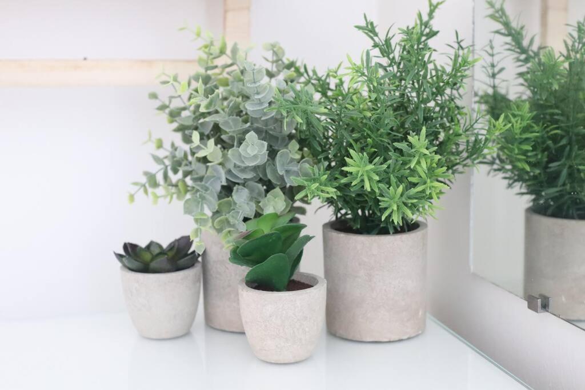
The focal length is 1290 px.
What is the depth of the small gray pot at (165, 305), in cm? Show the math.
Endpoints: (122, 292), (200, 292)
True size ≈ 7.0 cm
Apparent size = 200 - 122 = 78 px
Depth = focal length · true size / apparent size = 1290 · 7.0 / 78 = 115.8 cm
